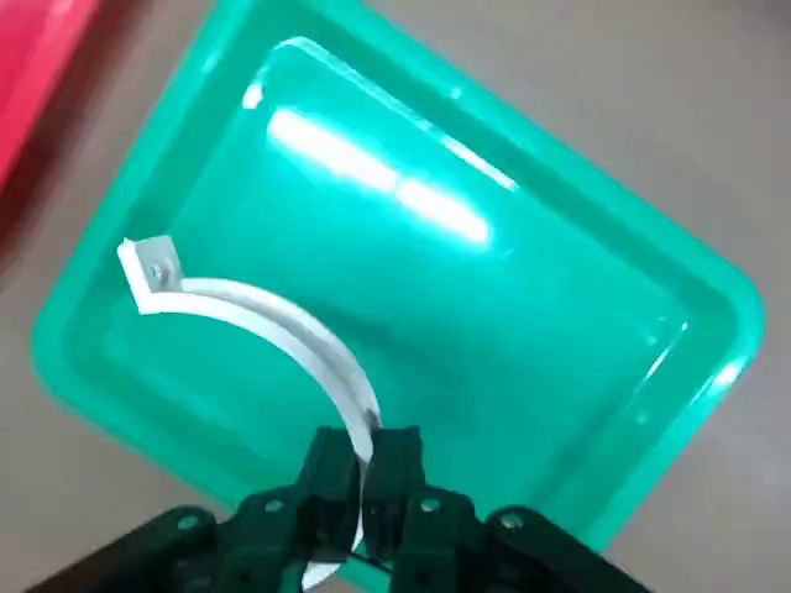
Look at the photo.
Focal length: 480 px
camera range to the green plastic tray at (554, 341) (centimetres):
27.6
